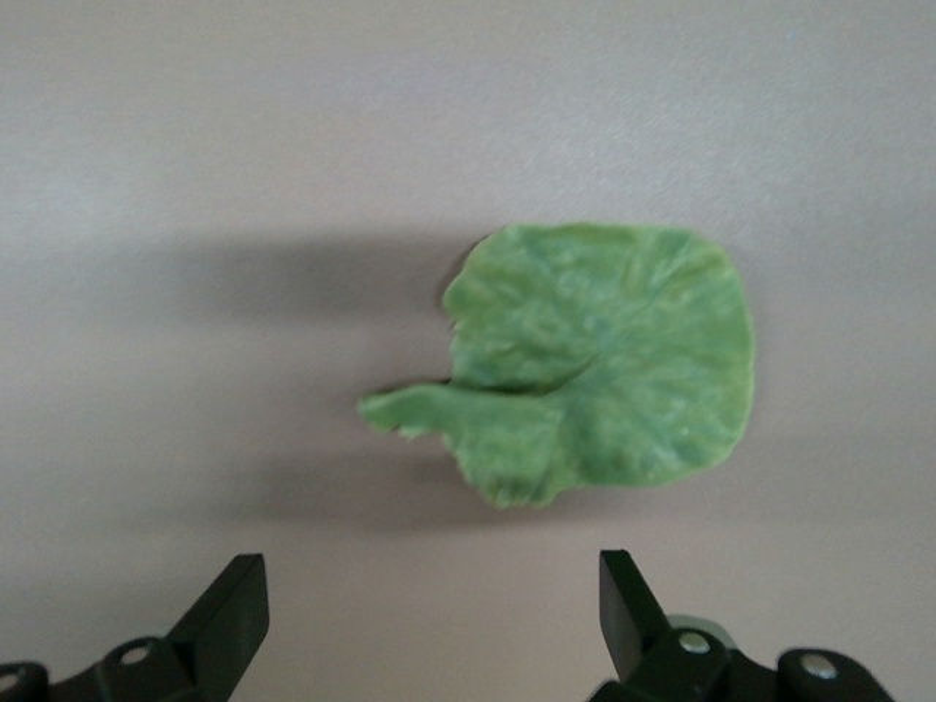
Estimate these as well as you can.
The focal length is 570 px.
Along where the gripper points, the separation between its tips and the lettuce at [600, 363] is 2.0 in.
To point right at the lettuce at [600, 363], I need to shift 2.3 in right and 2.0 in up.
